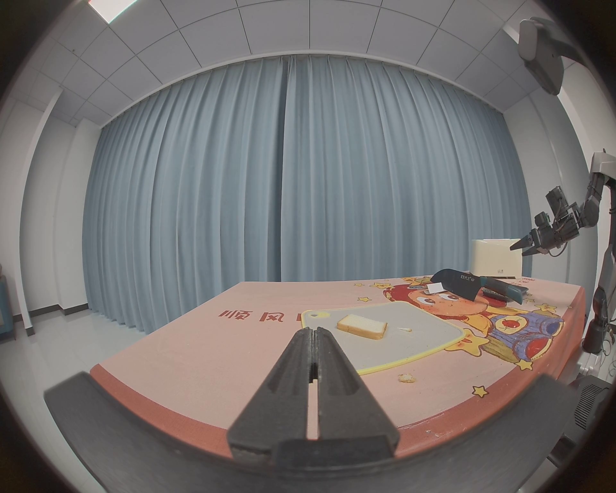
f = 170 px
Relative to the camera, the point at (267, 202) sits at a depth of 110.9 cm.
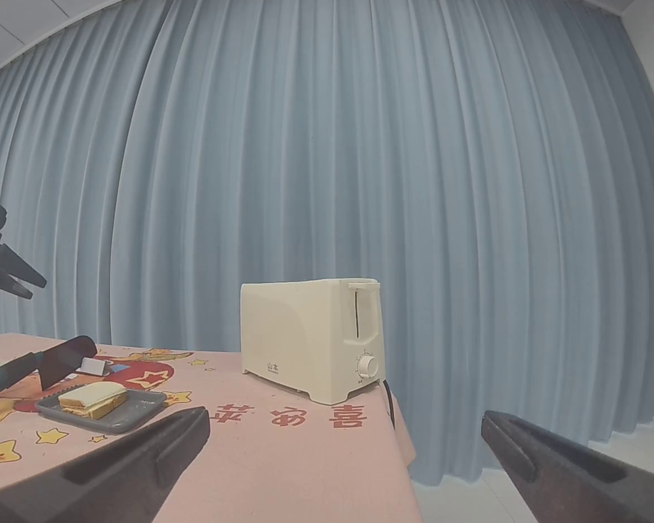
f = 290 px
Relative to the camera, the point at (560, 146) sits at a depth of 111.5 cm.
